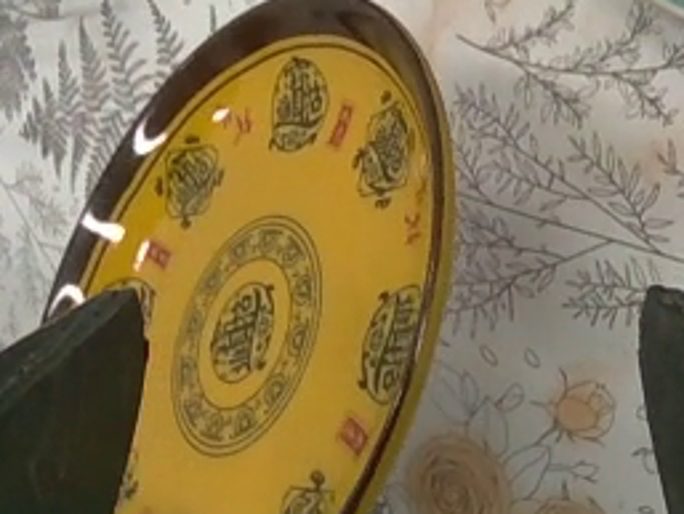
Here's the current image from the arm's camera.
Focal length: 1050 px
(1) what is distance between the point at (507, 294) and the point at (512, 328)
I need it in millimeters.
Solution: The distance is about 10 millimeters.
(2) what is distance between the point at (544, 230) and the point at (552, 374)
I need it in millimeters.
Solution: The distance is about 42 millimeters.
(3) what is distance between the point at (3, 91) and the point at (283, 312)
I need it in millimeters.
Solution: The distance is about 326 millimeters.
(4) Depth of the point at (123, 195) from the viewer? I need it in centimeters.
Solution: It's roughly 28.3 centimeters from the lens.
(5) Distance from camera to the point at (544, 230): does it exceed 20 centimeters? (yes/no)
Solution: Yes
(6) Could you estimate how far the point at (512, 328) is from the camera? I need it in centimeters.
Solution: It's about 31.4 centimeters away.
